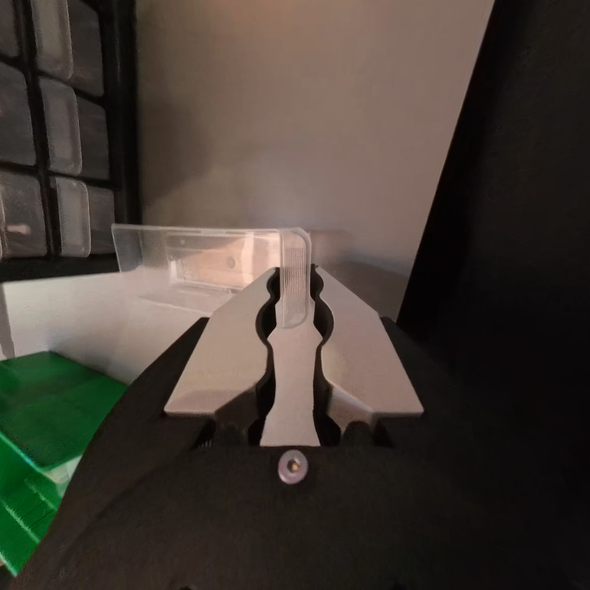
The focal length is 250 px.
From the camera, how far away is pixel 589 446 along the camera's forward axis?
11.9 centimetres

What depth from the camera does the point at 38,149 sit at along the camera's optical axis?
6.35 inches

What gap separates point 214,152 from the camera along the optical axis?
0.184 metres

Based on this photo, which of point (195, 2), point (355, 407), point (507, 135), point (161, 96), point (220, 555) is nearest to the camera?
point (220, 555)

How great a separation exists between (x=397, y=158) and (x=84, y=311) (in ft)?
1.209

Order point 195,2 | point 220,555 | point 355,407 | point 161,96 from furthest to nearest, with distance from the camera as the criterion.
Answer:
1. point 161,96
2. point 195,2
3. point 355,407
4. point 220,555

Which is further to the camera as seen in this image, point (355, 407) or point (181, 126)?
point (181, 126)

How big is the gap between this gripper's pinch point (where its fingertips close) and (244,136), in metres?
0.102

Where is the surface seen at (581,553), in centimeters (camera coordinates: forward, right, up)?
(12.7, 14.7, -13.2)

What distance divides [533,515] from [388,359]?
15.1 centimetres

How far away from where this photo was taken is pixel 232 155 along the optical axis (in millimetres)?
178

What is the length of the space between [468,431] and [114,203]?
0.888 ft

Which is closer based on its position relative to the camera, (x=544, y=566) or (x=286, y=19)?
(x=544, y=566)

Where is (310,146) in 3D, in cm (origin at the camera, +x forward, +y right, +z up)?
(15.3, 1.0, 9.2)

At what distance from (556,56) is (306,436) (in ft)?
0.823

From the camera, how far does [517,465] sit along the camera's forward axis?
0.133m

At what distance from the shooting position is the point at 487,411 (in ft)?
0.445

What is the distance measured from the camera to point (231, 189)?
7.21 inches

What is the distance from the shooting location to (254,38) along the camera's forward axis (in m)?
0.156

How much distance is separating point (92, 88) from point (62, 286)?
0.799 ft

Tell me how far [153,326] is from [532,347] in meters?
0.291

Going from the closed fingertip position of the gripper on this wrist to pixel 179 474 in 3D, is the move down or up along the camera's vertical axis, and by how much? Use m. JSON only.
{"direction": "down", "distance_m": 0.050}

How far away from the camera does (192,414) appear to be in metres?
0.062

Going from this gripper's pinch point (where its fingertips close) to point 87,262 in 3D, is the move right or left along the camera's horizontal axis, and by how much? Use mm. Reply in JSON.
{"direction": "left", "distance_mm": 162}

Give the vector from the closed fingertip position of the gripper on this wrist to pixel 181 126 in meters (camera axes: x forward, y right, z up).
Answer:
(0.040, -0.088, 0.115)

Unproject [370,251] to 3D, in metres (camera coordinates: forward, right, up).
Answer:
(0.150, 0.046, 0.026)
